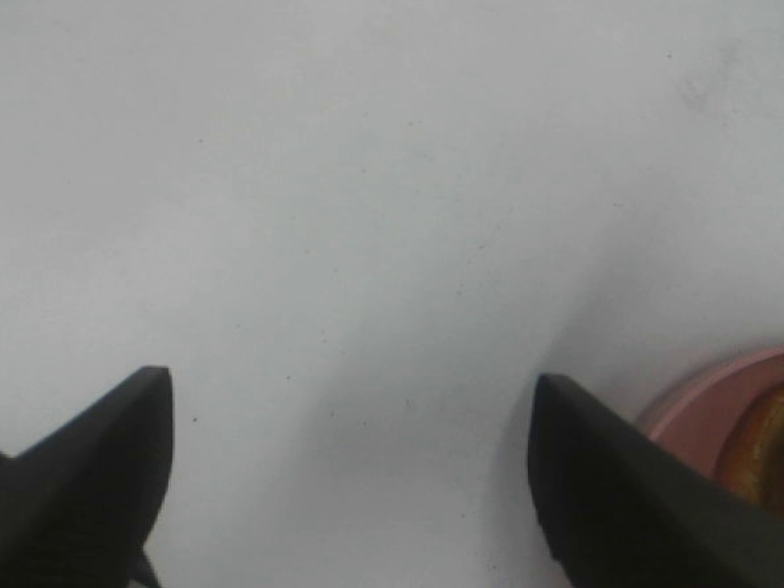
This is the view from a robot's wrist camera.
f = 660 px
**To line the hand up with the burger located at (764,446), how far left or right, and how far up or down?**
6.0 in to the right, then 3.4 in down

**From the tips of the fingers, how far is it to the pink plate located at (705,409)?**
~7.7 in

**How much approach distance remains between the fingertips and the burger located at (764,446)?**
~3.9 in

